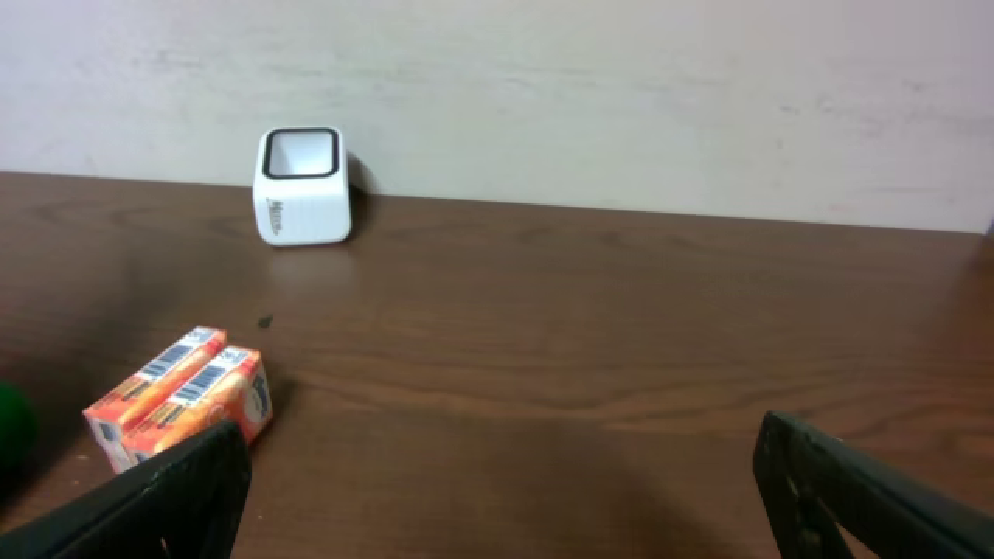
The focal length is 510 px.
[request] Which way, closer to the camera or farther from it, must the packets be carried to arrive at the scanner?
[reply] farther
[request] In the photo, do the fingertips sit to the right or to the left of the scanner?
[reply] right
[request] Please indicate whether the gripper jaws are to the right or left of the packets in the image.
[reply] right
